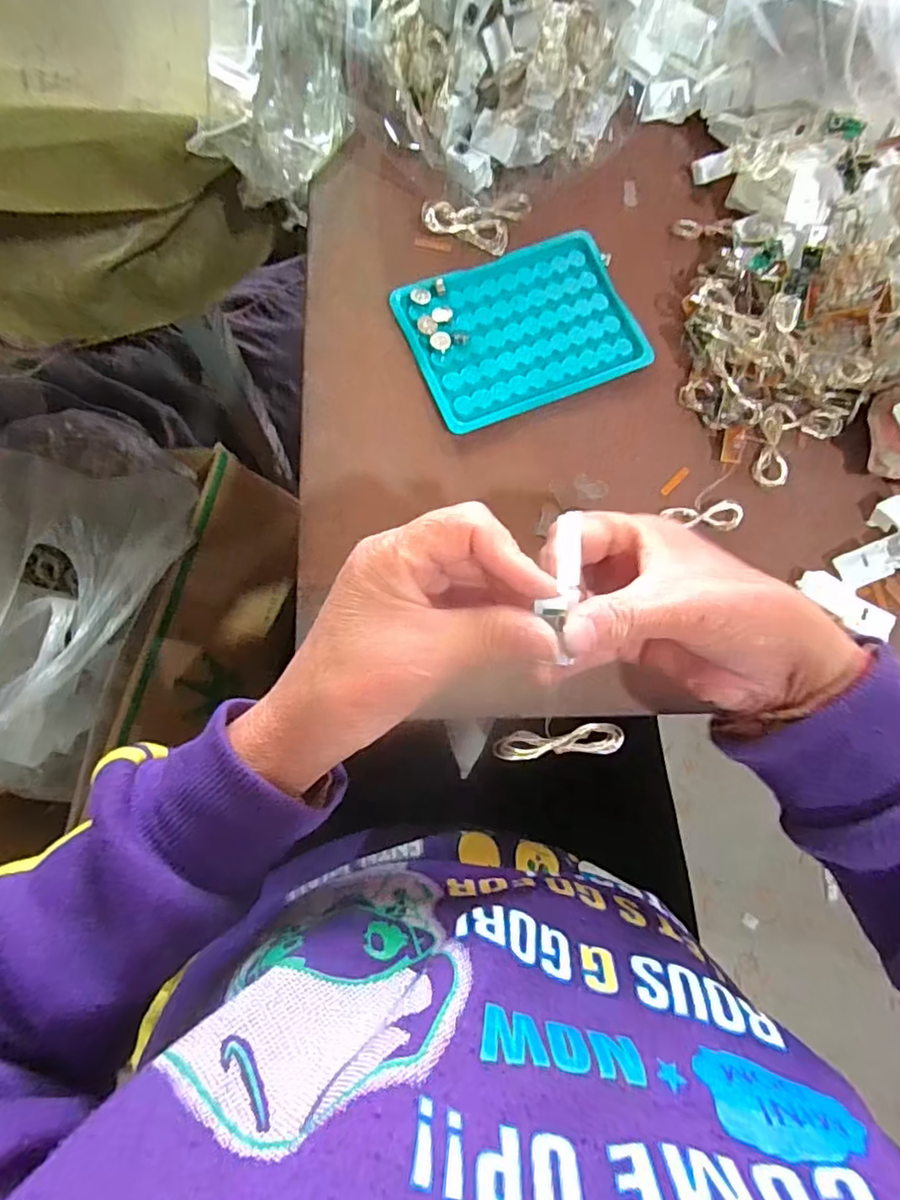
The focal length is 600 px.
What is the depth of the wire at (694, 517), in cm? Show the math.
Edges: (660, 515), (744, 515)
True size ≈ 4.7 cm
Size in pixels = 744 - 660 = 84 px
Depth = focal length · true size / size in pixels = 600 · 4.7 / 84 = 33.6 cm
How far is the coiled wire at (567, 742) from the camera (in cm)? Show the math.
Edges: (493, 746), (624, 736)
True size ≈ 5.0 cm
Size in pixels = √((624 - 493)² + (746 - 736)²) = 131 px
Depth = focal length · true size / size in pixels = 600 · 5.0 / 131 = 22.9 cm
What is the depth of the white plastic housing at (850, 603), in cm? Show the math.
Edges: (801, 576), (890, 635)
True size ≈ 5.9 cm
Size in pixels = √((890 - 801)² + (635 - 576)²) = 107 px
Depth = focal length · true size / size in pixels = 600 · 5.9 / 107 = 33.1 cm
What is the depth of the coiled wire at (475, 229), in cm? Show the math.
Edges: (420, 220), (531, 208)
True size ≈ 6.6 cm
Size in pixels = √((531 - 420)² + (220 - 208)²) = 112 px
Depth = focal length · true size / size in pixels = 600 · 6.6 / 112 = 35.4 cm
